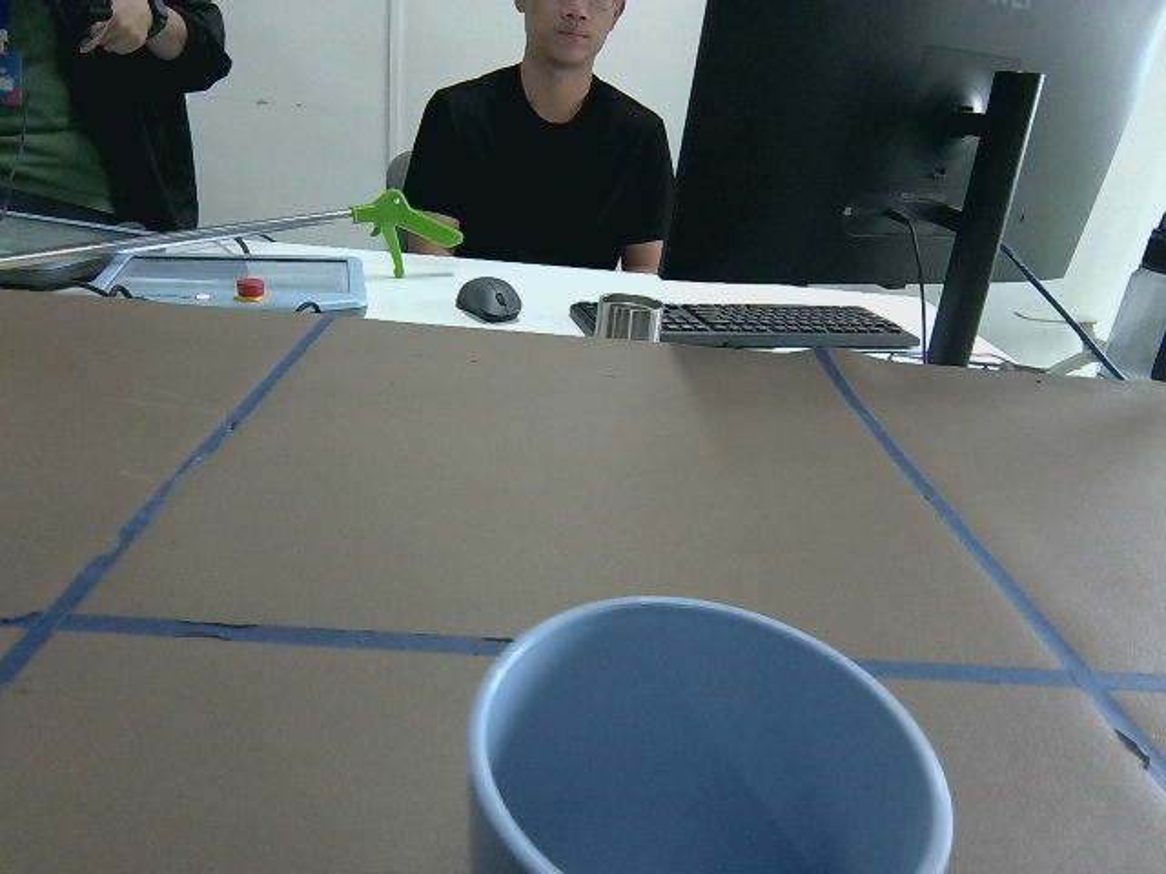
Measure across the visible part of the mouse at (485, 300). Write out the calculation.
Physical size ≈ 8.5 cm
Opposite edges: (456, 300), (520, 300)
Size in pixels = 520 − 456 = 64 px
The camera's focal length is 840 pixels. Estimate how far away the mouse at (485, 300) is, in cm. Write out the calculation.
Depth = focal length × physical size ÷ size in pixels = 840 × 8.5 ÷ 64 = 111.6 cm
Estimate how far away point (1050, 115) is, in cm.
81.6
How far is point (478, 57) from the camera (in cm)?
238.1
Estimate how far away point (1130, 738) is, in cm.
30.5
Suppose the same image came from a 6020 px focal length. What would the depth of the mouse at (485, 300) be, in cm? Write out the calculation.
Depth = focal length × physical size ÷ size in pixels = 6020 × 8.5 ÷ 64 = 799.5 cm
